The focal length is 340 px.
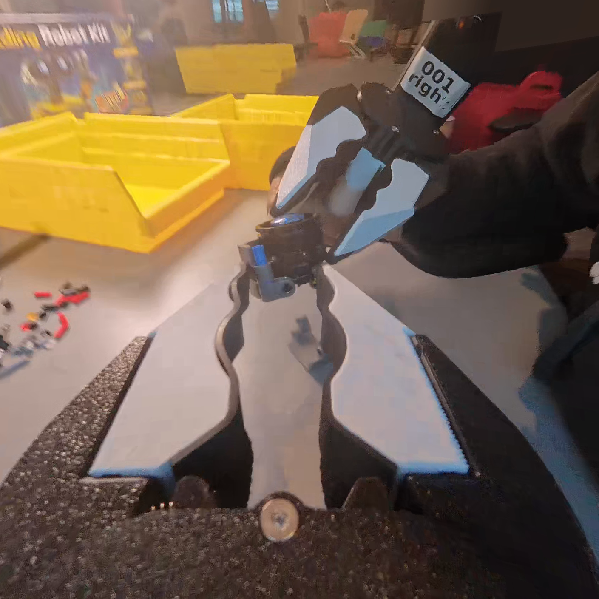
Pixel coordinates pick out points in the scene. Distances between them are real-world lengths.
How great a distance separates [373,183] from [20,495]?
0.751 feet

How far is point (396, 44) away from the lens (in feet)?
11.892

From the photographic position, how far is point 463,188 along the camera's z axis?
0.328 meters

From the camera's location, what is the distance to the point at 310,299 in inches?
13.04

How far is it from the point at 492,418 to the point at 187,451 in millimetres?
63

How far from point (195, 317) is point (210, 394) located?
31 mm

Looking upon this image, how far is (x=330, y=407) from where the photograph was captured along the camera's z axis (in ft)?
0.249

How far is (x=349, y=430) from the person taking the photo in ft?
0.230

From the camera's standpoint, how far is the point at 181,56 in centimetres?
91.4

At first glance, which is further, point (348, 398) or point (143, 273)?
point (143, 273)

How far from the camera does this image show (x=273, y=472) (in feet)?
0.662

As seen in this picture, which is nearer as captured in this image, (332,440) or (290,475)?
(332,440)

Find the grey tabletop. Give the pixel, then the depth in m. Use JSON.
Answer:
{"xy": [14, 402], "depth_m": 0.242}

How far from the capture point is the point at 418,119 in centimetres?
24.0

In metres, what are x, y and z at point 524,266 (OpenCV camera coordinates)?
(0.235, -0.033, 0.367)

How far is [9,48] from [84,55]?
0.102 m

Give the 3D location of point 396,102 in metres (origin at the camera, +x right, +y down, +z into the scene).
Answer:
(0.066, -0.135, 0.240)
